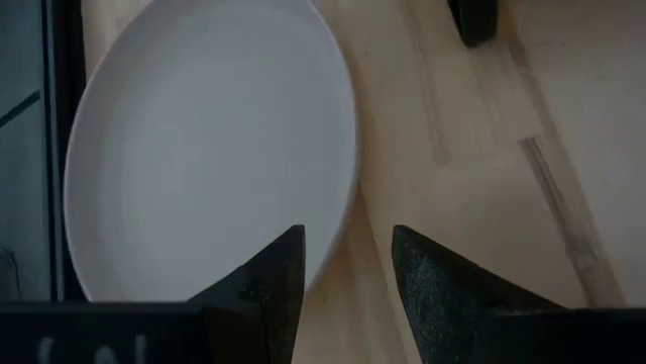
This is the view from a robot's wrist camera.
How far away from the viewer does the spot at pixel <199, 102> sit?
The camera is 17.8 cm from the spot at pixel <199, 102>.
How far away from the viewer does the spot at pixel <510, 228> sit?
The camera is 10.5 cm from the spot at pixel <510, 228>.
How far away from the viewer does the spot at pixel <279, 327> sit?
The camera is 6.8 cm from the spot at pixel <279, 327>.
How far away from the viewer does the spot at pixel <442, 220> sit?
The camera is 11.5 cm from the spot at pixel <442, 220>.
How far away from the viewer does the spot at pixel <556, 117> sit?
The camera is 10.3 cm from the spot at pixel <556, 117>.
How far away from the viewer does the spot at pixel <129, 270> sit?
The camera is 18.0 cm from the spot at pixel <129, 270>.
